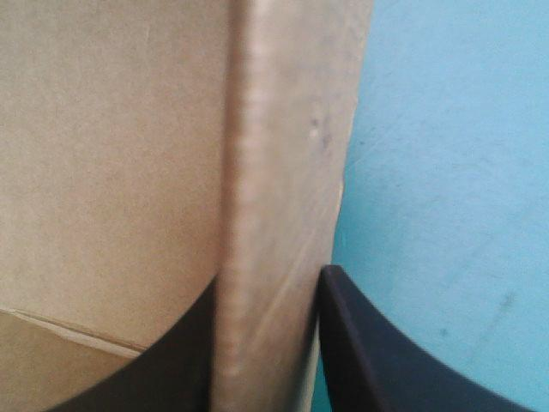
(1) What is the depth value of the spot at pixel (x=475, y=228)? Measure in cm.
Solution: 23.2 cm
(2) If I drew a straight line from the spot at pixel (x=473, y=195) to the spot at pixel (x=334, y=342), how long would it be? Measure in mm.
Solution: 164 mm
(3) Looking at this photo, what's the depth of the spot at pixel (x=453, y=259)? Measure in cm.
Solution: 23.6 cm
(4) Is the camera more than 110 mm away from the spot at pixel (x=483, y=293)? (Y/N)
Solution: Y
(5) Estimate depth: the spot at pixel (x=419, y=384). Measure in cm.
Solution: 6.6 cm
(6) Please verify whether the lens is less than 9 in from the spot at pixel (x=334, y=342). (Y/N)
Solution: Y
